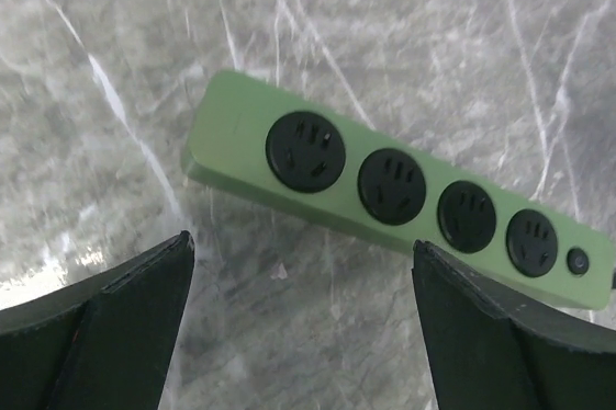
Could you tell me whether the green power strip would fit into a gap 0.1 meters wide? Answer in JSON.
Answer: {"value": true}
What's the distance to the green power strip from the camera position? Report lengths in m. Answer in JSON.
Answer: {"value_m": 0.18}
